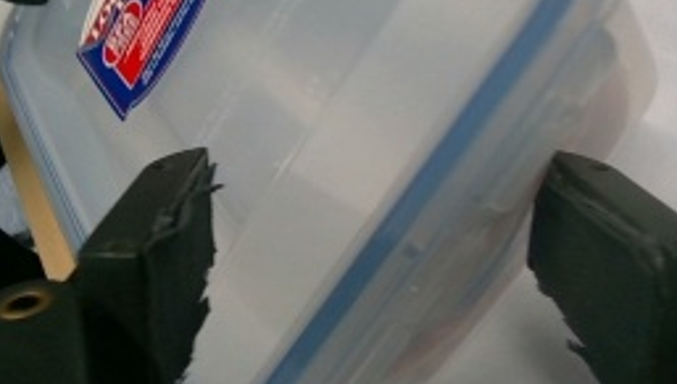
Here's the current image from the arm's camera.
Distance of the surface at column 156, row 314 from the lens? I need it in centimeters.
6.8 centimeters
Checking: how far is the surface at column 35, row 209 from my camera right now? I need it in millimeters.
285 millimeters
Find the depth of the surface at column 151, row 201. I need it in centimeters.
7.6 centimeters
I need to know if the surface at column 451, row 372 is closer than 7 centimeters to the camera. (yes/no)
No
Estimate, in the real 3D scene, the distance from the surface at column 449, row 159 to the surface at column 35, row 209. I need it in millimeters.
267 millimeters
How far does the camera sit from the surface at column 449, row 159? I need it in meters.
0.078 meters
